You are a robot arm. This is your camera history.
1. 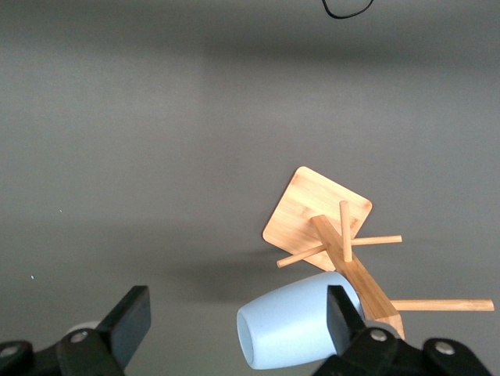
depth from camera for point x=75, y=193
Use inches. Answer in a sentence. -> Point x=75, y=193 lies at roughly 23.1 in from the camera.
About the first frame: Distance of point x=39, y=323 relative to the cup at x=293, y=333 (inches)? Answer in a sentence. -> The straight-line distance between the cup at x=293, y=333 and point x=39, y=323 is 24.5 in.
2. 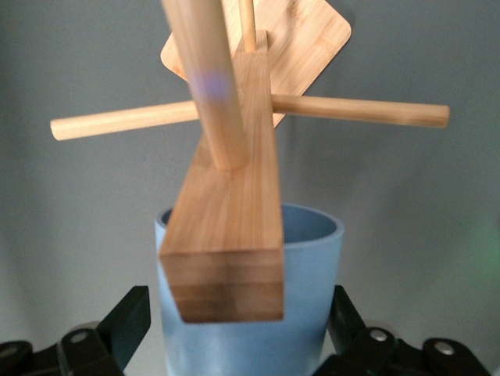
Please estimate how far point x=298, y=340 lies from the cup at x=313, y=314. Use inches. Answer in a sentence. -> A straight line from point x=298, y=340 to the cup at x=313, y=314 would be 0.4 in long.
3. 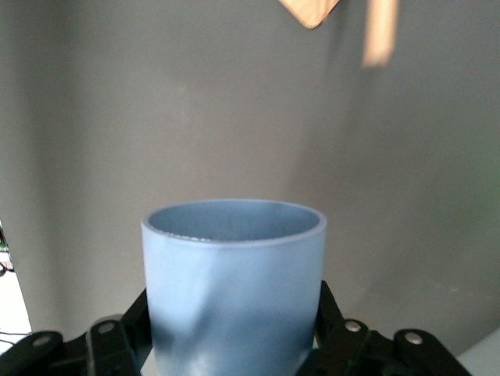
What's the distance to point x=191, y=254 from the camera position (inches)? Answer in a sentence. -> The distance from the camera to point x=191, y=254 is 3.9 in.
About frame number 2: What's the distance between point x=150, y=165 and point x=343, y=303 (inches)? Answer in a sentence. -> A string stretched from point x=150, y=165 to point x=343, y=303 would measure 14.7 in.
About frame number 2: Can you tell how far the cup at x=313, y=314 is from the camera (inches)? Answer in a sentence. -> The distance between the lens and the cup at x=313, y=314 is 4.4 in.
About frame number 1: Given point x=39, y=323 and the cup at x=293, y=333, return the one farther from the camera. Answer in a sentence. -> Between point x=39, y=323 and the cup at x=293, y=333, the one lying at greater depth is point x=39, y=323.
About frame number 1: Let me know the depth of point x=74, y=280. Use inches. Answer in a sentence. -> Relative to the camera, point x=74, y=280 sits at a depth of 24.1 in.
